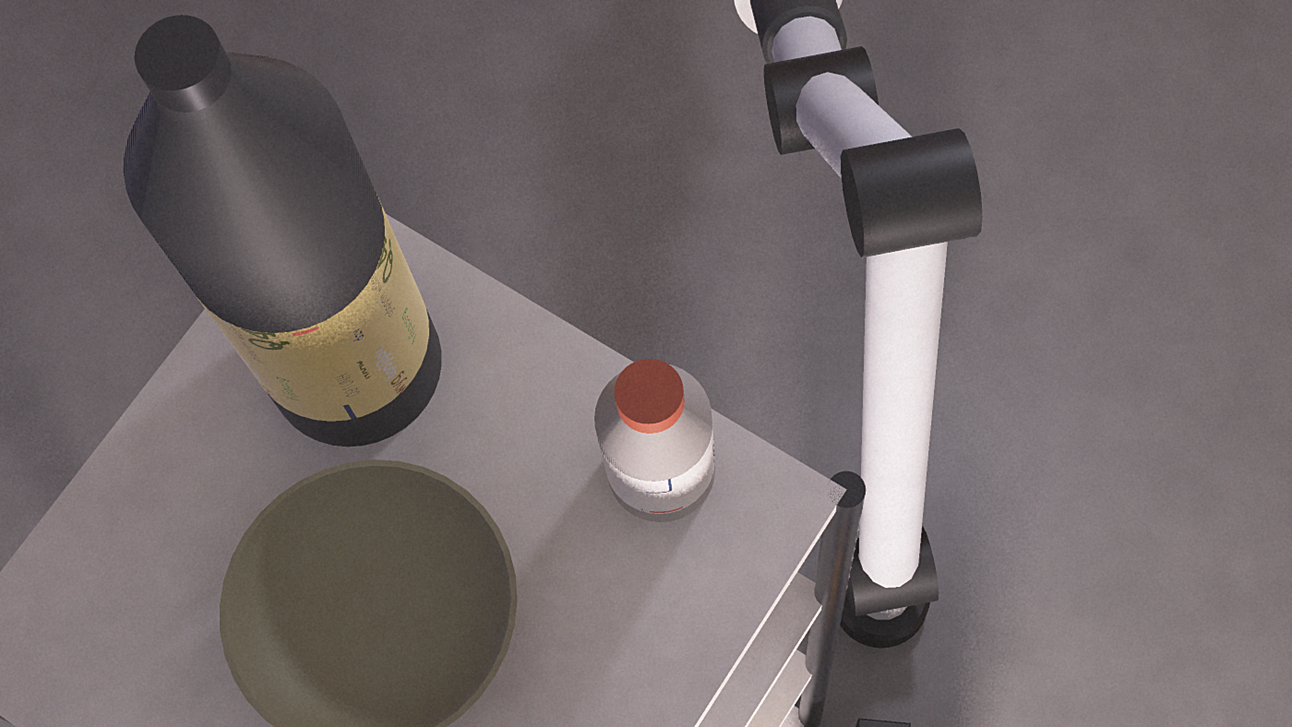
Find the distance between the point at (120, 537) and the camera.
~92 cm
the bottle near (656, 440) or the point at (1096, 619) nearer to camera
the bottle near (656, 440)
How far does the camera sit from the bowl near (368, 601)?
~90 cm
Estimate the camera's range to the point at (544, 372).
~94 cm
